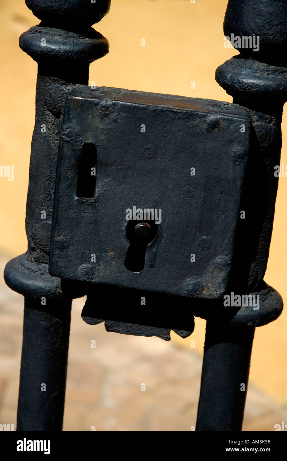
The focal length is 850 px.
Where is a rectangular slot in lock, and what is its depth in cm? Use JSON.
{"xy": [87, 172], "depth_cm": 56.9}
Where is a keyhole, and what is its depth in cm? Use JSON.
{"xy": [139, 243], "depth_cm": 57.8}
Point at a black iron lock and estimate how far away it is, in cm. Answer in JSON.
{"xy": [150, 191], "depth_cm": 55.9}
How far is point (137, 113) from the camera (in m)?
0.54
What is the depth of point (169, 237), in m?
0.57
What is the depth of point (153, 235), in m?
0.58
